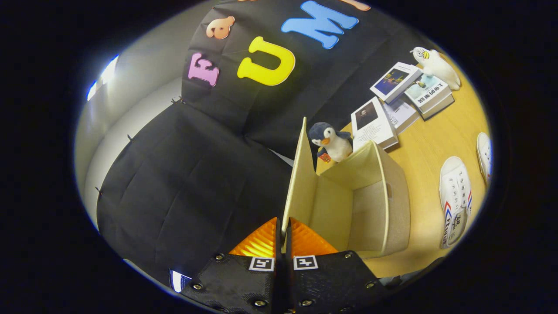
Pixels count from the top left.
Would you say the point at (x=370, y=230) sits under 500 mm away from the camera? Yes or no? Yes
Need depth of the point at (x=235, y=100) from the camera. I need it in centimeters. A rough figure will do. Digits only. 89
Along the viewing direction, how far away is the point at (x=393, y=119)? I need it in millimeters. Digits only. 380
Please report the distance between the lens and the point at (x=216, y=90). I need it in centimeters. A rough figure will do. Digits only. 84
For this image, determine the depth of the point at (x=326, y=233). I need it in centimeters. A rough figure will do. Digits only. 33
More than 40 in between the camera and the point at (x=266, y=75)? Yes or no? No
